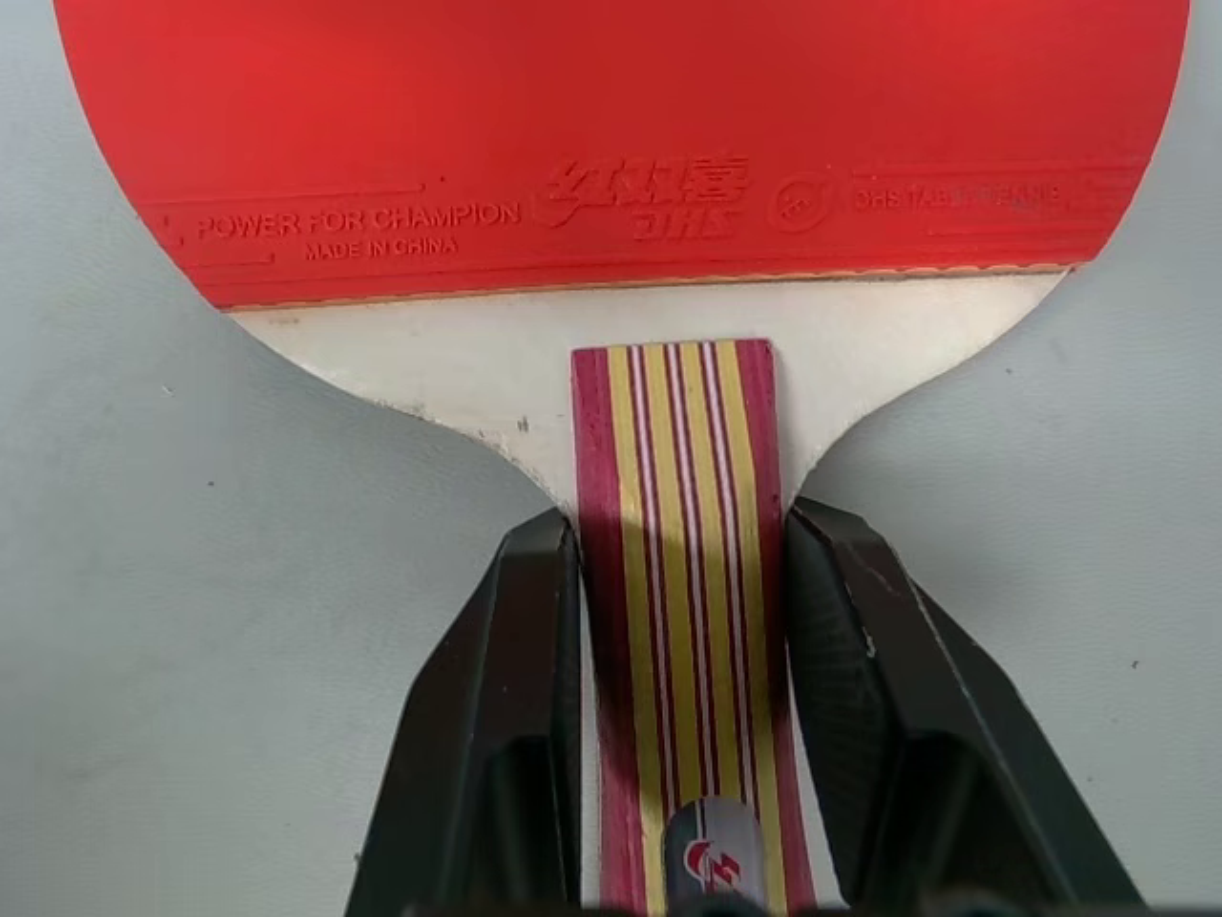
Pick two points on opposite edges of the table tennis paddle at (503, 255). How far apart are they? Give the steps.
Real size: about 12.2 cm
Edges: (168, 255), (1095, 255)
Size in pixels = 1095 - 168 = 927 px
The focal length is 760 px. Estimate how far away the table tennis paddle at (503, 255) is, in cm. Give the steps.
Depth = focal length * real size / size in pixels = 760 * 12.2 / 927 = 10.0 cm
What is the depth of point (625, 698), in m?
0.08
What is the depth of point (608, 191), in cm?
9.3
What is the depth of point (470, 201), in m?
0.09
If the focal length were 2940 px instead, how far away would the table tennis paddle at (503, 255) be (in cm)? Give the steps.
Depth = focal length * real size / size in pixels = 2940 * 12.2 / 927 = 38.7 cm
